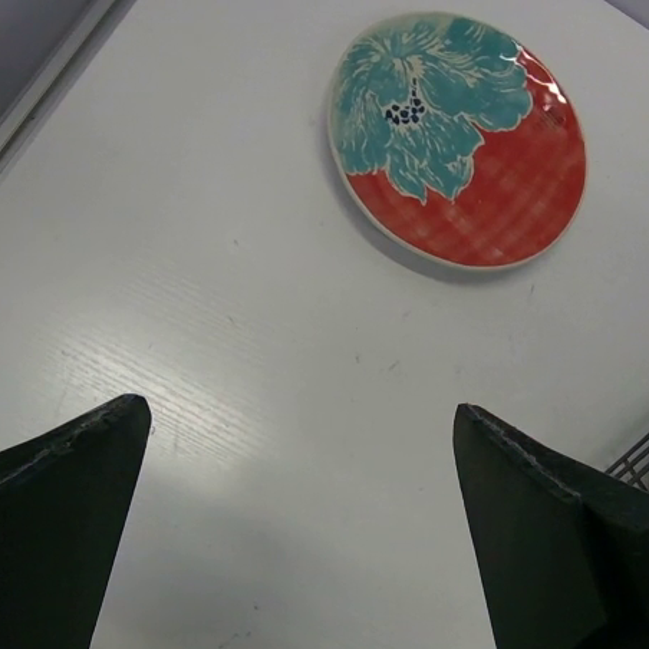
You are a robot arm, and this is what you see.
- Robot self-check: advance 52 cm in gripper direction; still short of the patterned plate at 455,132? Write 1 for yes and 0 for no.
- 0
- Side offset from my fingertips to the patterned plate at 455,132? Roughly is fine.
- 11 cm right
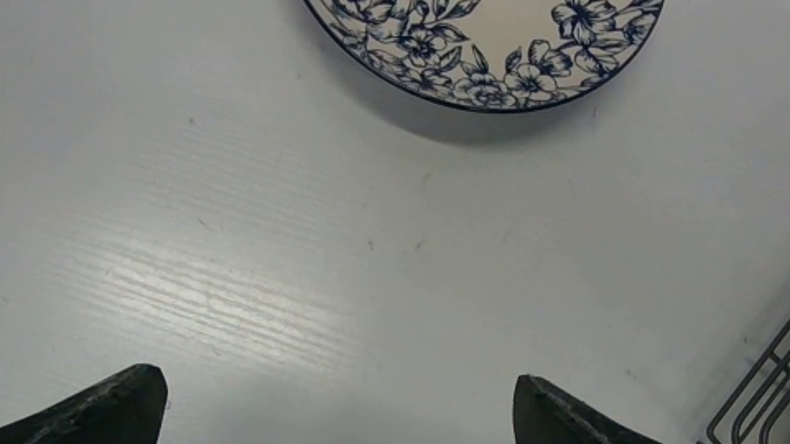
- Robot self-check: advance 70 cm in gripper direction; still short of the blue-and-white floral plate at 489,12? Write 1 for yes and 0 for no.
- 0
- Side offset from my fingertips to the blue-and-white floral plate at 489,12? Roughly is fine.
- 7 cm right
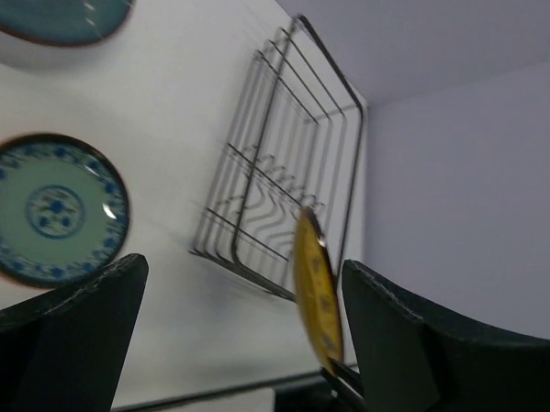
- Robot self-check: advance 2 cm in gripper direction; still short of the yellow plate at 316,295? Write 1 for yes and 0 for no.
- 1
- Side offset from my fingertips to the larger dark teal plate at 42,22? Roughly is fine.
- 19 cm left
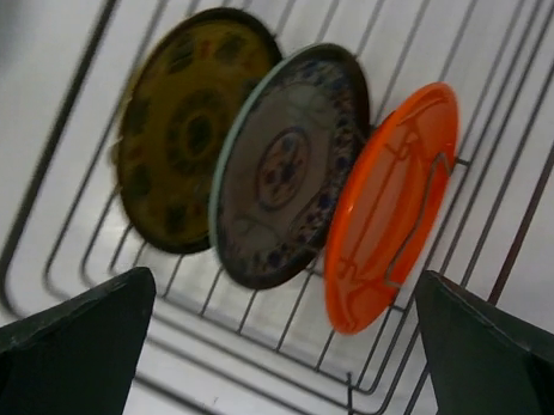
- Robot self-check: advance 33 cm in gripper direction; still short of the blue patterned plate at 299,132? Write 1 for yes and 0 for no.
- 0
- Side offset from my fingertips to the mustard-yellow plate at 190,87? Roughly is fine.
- 6 cm left
